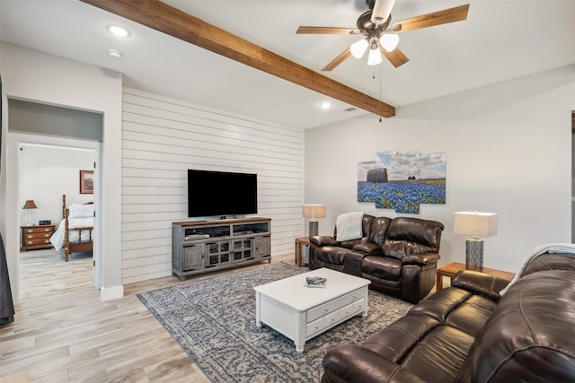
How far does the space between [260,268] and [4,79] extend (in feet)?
13.1

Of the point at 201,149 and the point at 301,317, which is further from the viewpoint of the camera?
the point at 201,149

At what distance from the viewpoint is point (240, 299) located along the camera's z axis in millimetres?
3311

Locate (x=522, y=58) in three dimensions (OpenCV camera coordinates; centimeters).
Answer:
(263, -149, 299)

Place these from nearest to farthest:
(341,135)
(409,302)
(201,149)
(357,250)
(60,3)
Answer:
(60,3)
(409,302)
(357,250)
(201,149)
(341,135)

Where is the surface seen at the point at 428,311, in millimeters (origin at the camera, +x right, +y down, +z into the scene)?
(1045, 895, 1984)

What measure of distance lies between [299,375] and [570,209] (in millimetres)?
3600

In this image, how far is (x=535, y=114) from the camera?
3.36 m

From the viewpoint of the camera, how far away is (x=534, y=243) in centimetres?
336

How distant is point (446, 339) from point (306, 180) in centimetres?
482

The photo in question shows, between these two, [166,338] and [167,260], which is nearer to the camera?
[166,338]

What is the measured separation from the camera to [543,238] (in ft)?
10.8

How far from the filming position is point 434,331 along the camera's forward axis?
5.76 ft

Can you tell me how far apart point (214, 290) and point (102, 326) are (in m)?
1.26

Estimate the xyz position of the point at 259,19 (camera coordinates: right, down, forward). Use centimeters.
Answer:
(-25, -152, 235)

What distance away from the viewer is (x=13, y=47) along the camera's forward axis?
2.81m

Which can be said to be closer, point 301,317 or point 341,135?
point 301,317

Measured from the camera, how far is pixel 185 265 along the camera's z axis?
404 centimetres

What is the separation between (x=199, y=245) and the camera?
13.7ft

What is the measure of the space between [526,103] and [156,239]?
5462mm

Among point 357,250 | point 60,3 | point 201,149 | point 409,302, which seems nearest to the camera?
point 60,3

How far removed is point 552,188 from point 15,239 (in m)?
6.28

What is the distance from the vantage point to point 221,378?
1.93 m
